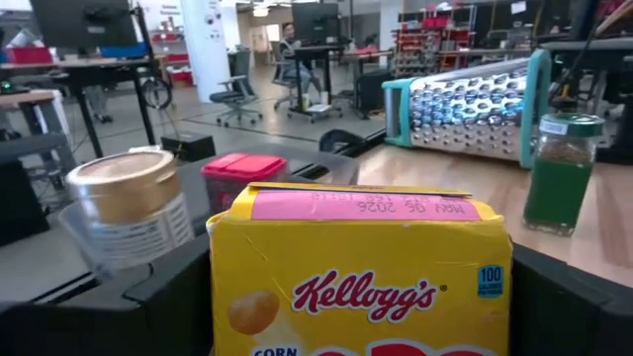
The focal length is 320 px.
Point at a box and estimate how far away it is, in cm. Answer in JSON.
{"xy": [361, 270], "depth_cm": 7.3}
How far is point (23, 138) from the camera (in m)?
2.14
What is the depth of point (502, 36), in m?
4.64
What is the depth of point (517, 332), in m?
0.08
